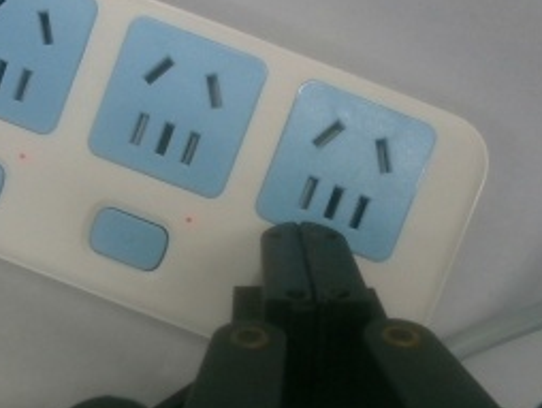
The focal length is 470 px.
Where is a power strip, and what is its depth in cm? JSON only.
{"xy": [71, 127], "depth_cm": 10.7}
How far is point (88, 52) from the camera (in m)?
0.11
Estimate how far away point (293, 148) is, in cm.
10.6
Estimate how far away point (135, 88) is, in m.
0.11
